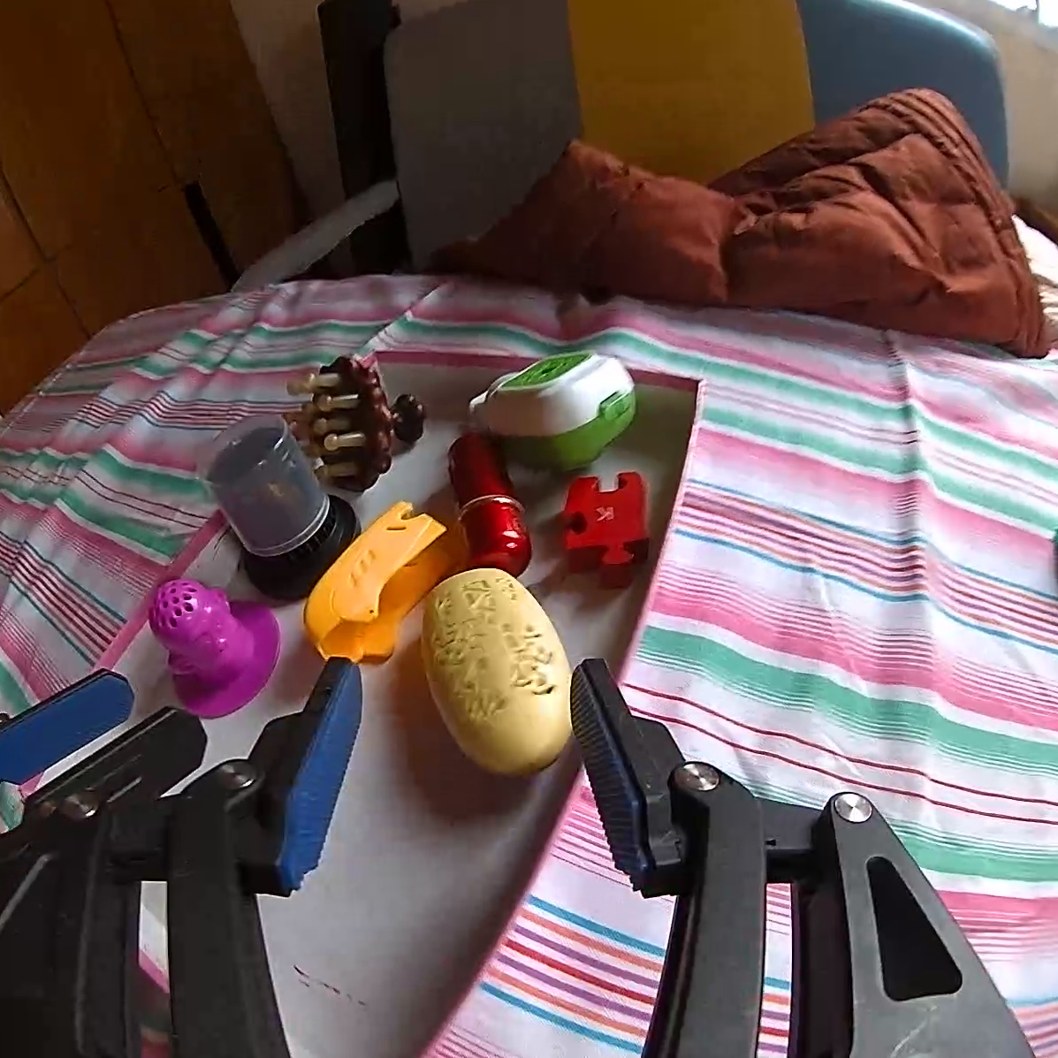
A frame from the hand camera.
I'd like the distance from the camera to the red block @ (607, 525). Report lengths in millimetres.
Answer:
About 197 mm
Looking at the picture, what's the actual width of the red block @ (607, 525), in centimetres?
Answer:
About 3.2 cm
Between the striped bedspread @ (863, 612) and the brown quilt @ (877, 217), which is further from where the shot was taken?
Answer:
The brown quilt
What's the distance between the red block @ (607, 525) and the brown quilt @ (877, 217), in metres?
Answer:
About 0.334 m
